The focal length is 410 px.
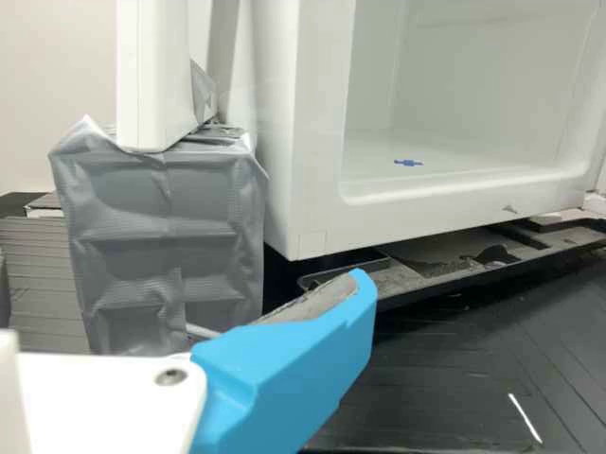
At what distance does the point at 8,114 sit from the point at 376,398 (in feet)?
2.812

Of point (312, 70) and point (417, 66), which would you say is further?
point (417, 66)

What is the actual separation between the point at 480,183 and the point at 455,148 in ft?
0.519

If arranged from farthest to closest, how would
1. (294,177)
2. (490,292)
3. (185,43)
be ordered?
(490,292) → (294,177) → (185,43)

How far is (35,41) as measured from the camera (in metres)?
0.731

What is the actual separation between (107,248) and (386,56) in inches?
17.70

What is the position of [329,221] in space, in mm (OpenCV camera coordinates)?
(13, -3, 246)

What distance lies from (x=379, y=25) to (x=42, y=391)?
0.542 meters

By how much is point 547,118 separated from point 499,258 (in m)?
0.161

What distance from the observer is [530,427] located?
0.187 m

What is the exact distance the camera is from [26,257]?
328 mm

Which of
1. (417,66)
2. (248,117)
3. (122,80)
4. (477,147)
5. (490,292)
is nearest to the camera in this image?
(122,80)

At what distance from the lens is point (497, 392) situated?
0.205 metres

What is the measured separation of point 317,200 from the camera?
0.238 metres

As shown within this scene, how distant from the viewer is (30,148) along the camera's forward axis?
0.784 m

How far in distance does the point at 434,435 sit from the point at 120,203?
17.1 cm

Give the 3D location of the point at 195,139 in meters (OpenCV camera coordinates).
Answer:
(-0.056, -0.044, 0.207)

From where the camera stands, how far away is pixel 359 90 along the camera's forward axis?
53.1 cm

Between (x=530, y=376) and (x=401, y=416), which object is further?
(x=530, y=376)

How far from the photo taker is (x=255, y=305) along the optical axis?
0.711 ft

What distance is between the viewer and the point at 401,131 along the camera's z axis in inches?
21.05

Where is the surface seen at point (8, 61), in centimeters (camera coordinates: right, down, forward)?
(-52.8, -29.4, 73.6)

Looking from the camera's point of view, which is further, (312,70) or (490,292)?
(490,292)
